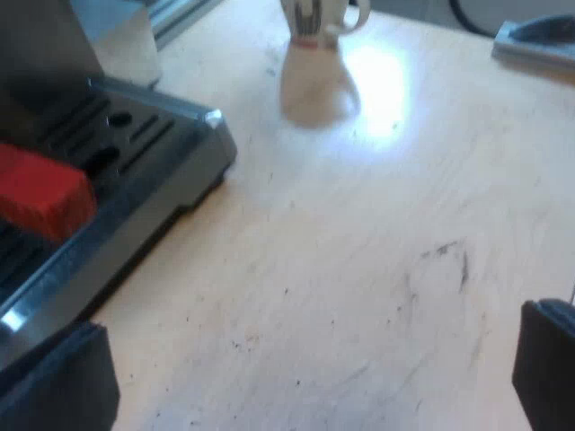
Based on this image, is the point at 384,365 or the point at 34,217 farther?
the point at 384,365

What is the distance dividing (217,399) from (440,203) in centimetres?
22.5

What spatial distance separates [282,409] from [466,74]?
1.248ft

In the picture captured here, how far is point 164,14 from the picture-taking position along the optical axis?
59.0cm

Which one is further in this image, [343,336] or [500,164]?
[500,164]

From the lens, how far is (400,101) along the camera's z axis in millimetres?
513

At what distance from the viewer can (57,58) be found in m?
0.422

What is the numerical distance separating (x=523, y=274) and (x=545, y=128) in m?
0.169

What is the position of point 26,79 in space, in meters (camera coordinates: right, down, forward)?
(-0.197, -0.110, 0.404)

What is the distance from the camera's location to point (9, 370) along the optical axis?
9.4cm

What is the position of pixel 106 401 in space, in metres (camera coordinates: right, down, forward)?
(-0.040, 0.037, 0.116)

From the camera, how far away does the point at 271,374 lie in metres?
0.336

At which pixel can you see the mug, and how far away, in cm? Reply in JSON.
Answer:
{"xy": [310, 18], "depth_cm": 55.2}

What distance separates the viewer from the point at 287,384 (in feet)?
1.086

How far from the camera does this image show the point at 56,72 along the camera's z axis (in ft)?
1.393

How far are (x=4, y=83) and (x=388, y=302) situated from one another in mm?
310

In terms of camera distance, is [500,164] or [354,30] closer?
[500,164]

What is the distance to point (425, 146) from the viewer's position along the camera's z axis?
0.471 m
